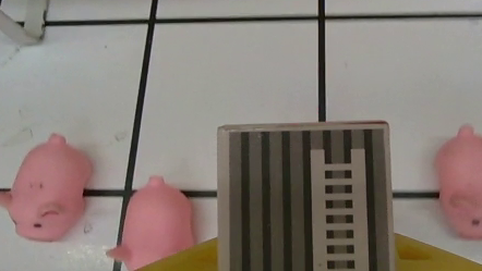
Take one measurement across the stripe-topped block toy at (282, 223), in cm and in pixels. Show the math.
Physical span: about 2.5 cm
Edges: (219, 225), (392, 222)
Span in the image = sqrt((392 - 219)^2 + (225 - 222)^2) = 173 px
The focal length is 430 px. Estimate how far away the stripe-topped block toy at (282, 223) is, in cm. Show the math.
Depth = focal length * physical span / span in the image = 430 * 2.5 / 173 = 6.2 cm
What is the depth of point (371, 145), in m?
0.064
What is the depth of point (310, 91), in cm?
23.3
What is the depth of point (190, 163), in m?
0.223
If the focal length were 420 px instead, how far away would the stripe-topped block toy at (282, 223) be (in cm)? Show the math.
Depth = focal length * physical span / span in the image = 420 * 2.5 / 173 = 6.1 cm
